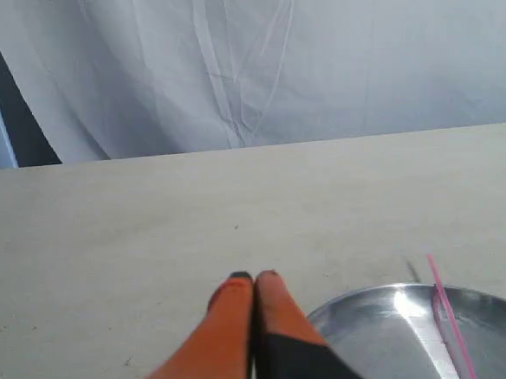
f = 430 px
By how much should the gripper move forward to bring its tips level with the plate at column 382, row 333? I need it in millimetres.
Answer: 181 millimetres
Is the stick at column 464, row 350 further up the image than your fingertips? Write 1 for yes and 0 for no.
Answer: 0
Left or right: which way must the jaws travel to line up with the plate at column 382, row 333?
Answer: Right
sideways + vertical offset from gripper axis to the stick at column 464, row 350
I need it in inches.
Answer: Right 6.3 inches, down 6.2 inches
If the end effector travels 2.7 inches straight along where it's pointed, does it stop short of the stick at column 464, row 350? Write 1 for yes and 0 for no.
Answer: 1
